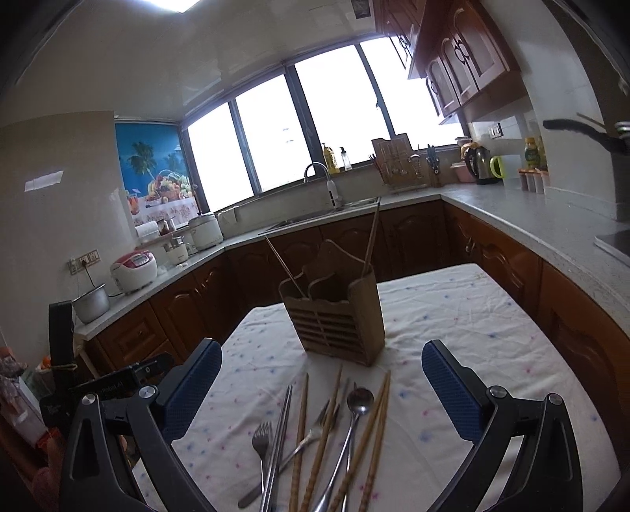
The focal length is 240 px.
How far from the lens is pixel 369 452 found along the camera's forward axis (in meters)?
0.210

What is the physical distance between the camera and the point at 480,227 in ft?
2.169

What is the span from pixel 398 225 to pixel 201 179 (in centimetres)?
212.2

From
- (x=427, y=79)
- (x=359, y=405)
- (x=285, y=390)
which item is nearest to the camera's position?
(x=359, y=405)

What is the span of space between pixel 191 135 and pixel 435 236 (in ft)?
8.539

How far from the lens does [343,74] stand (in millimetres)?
1596

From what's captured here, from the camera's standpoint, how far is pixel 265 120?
1.927m

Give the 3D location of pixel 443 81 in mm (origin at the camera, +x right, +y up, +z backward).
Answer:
(745, 1132, -979)

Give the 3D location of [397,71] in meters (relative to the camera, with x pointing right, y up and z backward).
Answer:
(0.658, 1.684, -1.465)

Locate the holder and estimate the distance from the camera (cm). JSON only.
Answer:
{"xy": [335, 319], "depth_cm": 35.1}

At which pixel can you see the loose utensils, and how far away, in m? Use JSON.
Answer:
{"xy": [327, 433], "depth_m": 0.247}

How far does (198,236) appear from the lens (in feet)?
6.036

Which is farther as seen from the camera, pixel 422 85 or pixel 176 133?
pixel 176 133

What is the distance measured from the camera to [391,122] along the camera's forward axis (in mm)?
1676

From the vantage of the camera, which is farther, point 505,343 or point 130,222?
point 130,222

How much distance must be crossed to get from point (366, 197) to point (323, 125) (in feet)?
2.499

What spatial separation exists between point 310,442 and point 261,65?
2.549 meters

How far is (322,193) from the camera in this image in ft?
6.155

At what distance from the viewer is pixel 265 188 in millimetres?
2183
